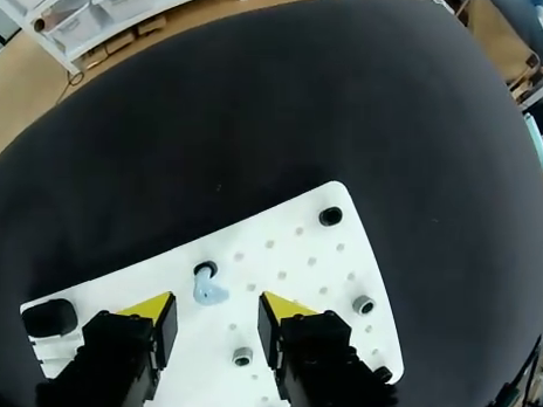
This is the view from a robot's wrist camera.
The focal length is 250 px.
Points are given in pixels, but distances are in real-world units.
* **the point at 241,186 distance from the point at 39,153:** 20.9 centimeters
* **viewer distance to the point at 39,153:** 16.0 centimeters
* **depth to the point at 133,290:** 13.7 centimeters
* **the point at 241,186 distance to camera:** 16.1 centimeters
* **the point at 88,180 range from camera:** 15.7 centimeters
